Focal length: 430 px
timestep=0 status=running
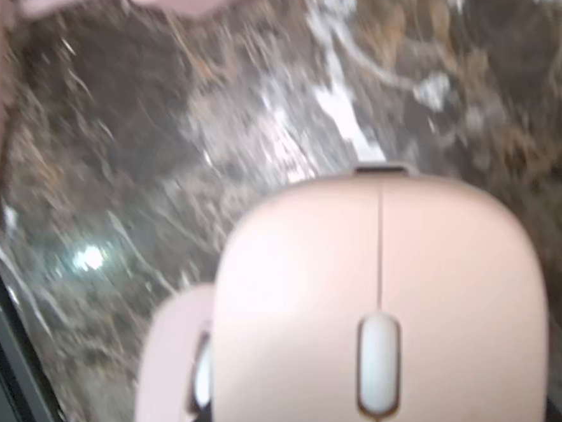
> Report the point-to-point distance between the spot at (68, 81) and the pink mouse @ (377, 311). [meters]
~0.163 m.
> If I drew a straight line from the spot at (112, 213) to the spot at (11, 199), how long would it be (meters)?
~0.054 m.
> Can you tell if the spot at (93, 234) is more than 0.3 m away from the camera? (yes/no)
No.
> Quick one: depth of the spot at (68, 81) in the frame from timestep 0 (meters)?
~0.184 m.
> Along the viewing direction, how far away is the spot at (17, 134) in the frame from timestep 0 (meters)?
~0.201 m.
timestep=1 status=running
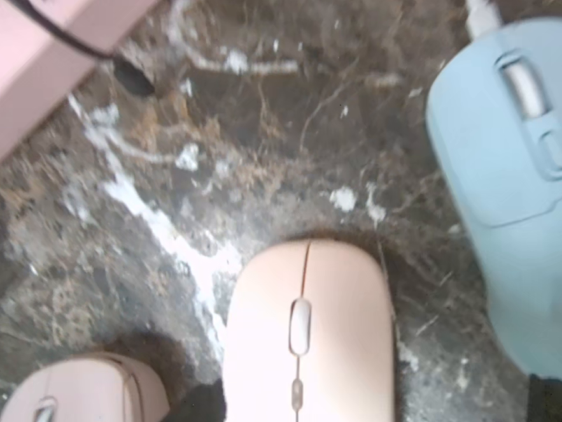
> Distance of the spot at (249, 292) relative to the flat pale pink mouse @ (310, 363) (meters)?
~0.029 m.
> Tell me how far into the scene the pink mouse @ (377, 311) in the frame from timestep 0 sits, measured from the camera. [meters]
~0.067 m.
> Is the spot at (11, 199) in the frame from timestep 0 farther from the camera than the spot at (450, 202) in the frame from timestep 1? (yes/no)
Yes.
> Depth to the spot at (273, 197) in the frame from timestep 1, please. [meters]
~0.165 m.
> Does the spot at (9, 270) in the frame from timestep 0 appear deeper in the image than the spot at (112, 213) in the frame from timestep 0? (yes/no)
Yes.
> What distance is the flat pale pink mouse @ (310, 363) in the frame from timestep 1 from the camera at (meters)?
~0.140 m.
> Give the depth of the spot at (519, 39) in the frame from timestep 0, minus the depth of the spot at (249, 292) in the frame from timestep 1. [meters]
-0.048 m.
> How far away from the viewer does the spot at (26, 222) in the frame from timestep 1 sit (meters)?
~0.207 m.
